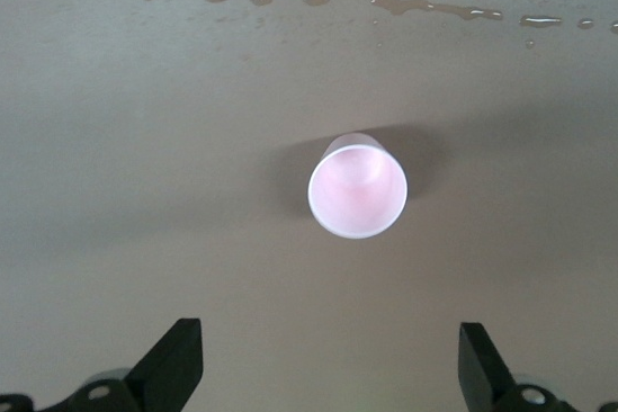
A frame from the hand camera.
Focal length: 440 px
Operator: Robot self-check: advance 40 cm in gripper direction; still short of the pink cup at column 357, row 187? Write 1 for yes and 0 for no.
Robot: 0
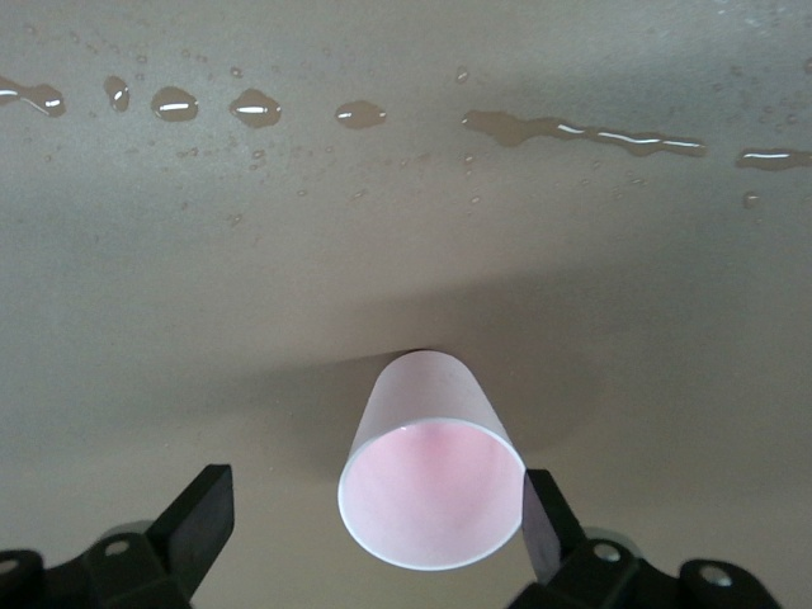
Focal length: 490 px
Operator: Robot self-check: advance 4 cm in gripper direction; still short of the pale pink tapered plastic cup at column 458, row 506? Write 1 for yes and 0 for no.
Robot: 1
